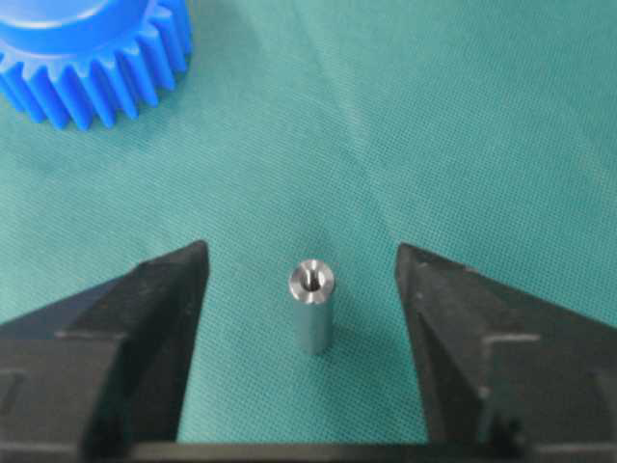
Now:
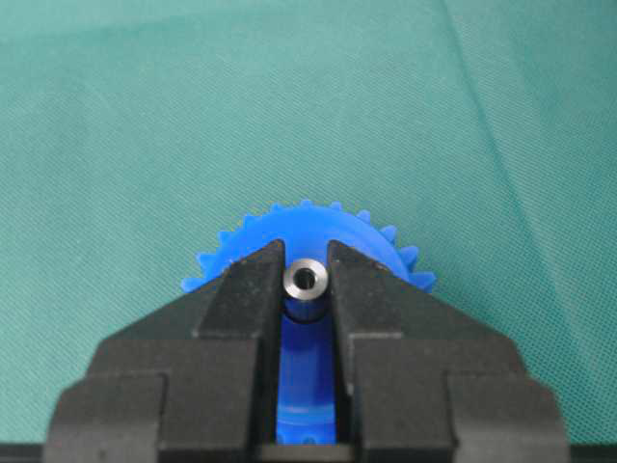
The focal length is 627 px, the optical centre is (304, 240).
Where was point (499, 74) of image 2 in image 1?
out of view
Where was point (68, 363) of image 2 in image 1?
out of view
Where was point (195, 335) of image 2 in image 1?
on the gripper
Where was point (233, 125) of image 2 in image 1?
out of view
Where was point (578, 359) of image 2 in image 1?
[308, 34]
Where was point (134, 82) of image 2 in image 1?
out of view
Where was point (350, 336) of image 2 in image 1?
on the gripper
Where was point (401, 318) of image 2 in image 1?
on the gripper
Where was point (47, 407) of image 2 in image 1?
out of view
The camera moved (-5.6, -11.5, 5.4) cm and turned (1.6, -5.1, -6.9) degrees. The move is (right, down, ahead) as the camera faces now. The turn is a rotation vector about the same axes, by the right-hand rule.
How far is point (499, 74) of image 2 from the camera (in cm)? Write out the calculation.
In image 1: out of view, so can't triangulate
Depth by eye: about 26.3 cm
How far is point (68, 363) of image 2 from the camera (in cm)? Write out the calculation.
In image 1: out of view, so can't triangulate
Depth by eye: about 21.2 cm
